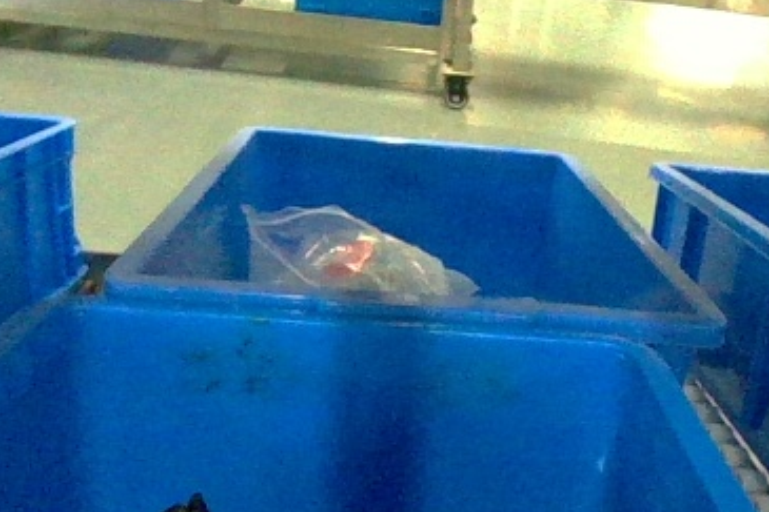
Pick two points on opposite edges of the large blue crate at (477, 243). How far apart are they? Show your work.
Physical span ≈ 35.5 cm
Edge pixels: (173, 202), (678, 271)
Span in the image = √((678 − 173)² + (271 − 202)²) = 510 px
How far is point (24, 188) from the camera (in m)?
0.739
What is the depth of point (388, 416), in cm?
45.7
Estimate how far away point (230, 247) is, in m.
0.699
